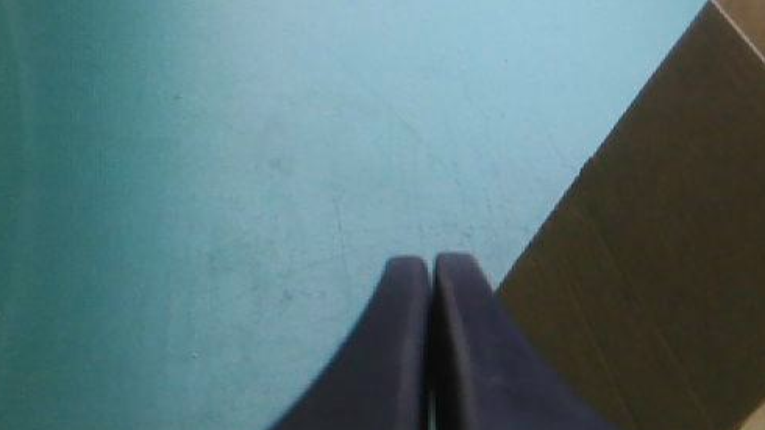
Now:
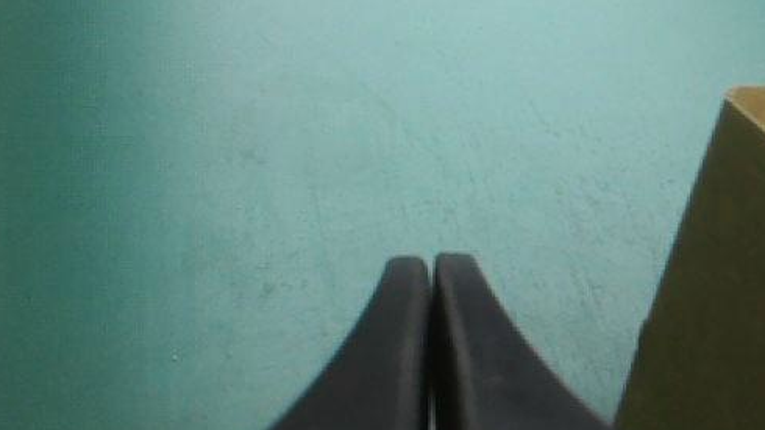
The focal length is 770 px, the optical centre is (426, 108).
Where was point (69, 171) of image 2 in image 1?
[104, 167]
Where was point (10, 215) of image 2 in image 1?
[45, 205]
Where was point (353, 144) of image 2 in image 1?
[377, 163]
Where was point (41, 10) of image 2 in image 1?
[85, 10]
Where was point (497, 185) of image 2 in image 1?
[513, 214]
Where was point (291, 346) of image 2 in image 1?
[307, 355]
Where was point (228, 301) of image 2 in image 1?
[249, 305]
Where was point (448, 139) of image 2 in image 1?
[469, 166]
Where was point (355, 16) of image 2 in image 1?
[384, 39]
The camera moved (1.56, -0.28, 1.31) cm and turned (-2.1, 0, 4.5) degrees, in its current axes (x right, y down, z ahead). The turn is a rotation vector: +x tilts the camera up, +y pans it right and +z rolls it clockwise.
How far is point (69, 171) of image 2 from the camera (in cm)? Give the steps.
Match in image 1: (104, 167)
Lens distortion: small
With the camera's turn undone = (104, 167) rotated by (2.1, 0, -4.5) degrees = (109, 164)
Parallax in x = 109 - 69 = 40 px
Pixels from centre = 109 - 426 = -317 px
Depth = (focal length * move right - pixels from centre * move ahead) / parallax = (770 * 1.56 - (-317) * 1.31) / 40 = (1201.2 - (-415.27)) / 40 = 1616.47 / 40 = 40.4 cm
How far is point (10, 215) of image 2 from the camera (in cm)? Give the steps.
Match in image 1: (45, 205)
Lens distortion: small
With the camera's turn undone = (45, 205) rotated by (2.1, 0, -4.5) degrees = (54, 206)
Parallax in x = 54 - 10 = 44 px
Pixels from centre = 54 - 426 = -372 px
Depth = (focal length * move right - pixels from centre * move ahead) / parallax = (770 * 1.56 - (-372) * 1.31) / 44 = (1201.2 - (-487.32)) / 44 = 1688.52 / 44 = 38.4 cm
